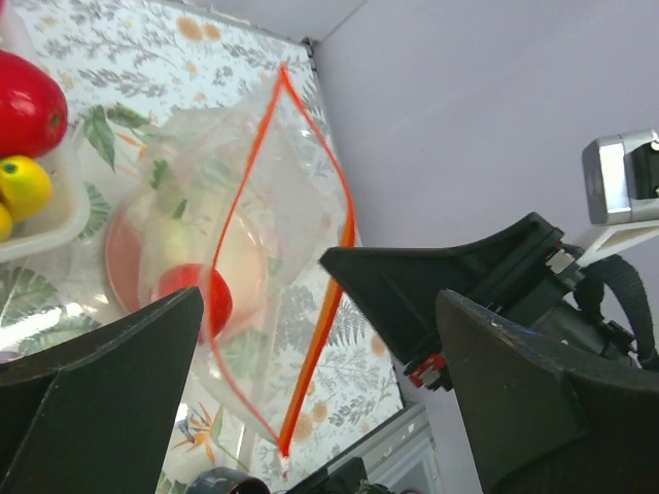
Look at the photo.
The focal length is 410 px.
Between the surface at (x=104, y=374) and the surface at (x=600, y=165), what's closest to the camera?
surface at (x=104, y=374)
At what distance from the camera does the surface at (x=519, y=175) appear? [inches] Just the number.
23.3
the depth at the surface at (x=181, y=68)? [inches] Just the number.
22.6
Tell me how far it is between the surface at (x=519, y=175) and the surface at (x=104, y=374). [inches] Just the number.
24.6
